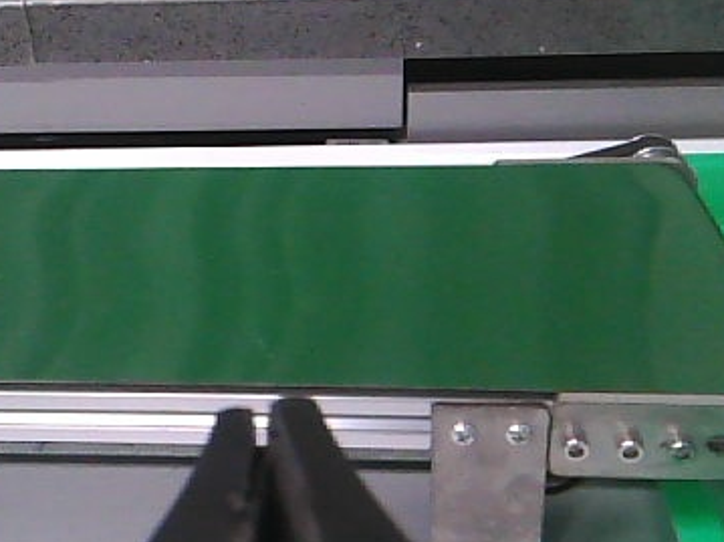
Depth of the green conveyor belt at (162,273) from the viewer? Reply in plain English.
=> 35.1 centimetres or so.
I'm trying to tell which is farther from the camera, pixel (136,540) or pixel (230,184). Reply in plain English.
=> Pixel (230,184), I'd say.
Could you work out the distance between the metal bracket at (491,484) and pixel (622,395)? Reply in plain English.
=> Looks like 4.7 centimetres.
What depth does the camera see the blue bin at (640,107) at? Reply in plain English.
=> I can't see the blue bin here.
